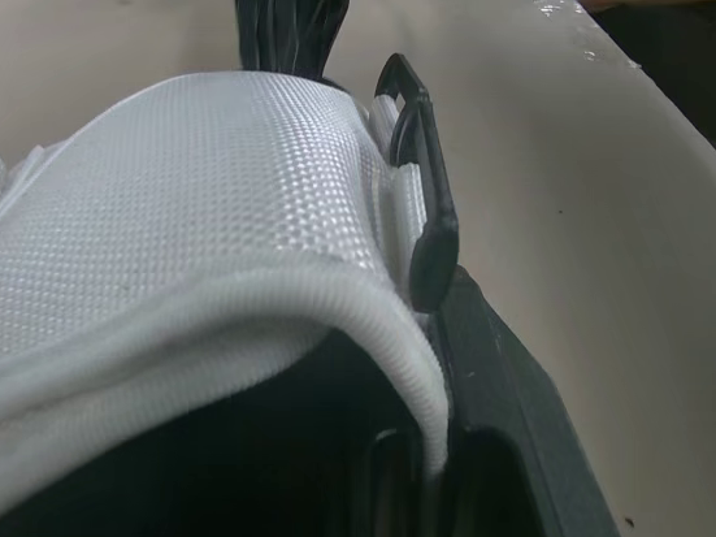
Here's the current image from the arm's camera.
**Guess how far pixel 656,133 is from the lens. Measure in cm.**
~19.9 centimetres.

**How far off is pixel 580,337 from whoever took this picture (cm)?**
~13.1 centimetres.

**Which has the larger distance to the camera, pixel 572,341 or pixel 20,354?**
Pixel 572,341.

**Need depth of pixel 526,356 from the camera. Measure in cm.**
~6.4 centimetres.

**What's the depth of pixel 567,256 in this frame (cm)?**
~15.0 centimetres.

